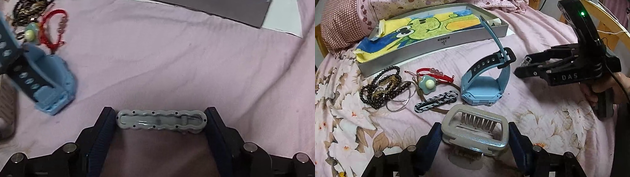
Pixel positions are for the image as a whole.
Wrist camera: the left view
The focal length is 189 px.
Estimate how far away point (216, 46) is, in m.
0.14
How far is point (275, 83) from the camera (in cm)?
11.6
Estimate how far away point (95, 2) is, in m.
0.20
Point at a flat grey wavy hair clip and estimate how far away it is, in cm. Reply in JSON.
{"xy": [162, 121], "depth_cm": 11.1}
